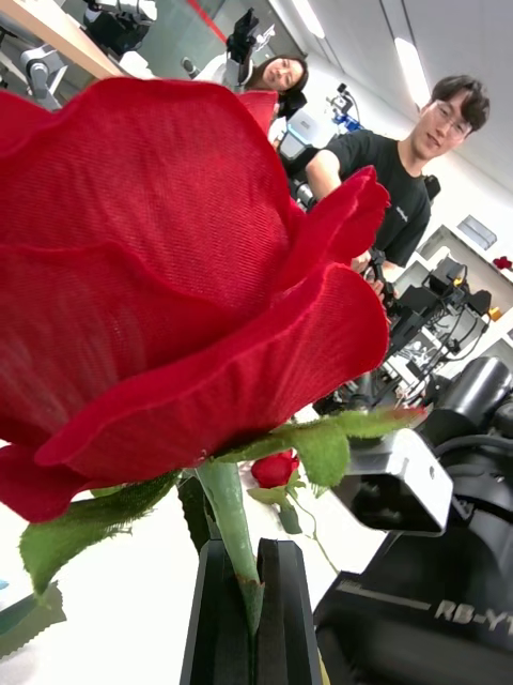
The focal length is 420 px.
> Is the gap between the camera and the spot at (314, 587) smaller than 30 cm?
No
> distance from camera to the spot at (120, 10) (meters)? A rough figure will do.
2.49 m
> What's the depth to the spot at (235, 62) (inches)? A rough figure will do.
74 in
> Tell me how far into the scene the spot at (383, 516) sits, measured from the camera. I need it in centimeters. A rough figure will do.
18 cm
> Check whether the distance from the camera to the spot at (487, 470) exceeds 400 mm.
No
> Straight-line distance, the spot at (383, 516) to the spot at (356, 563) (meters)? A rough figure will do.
0.62 m
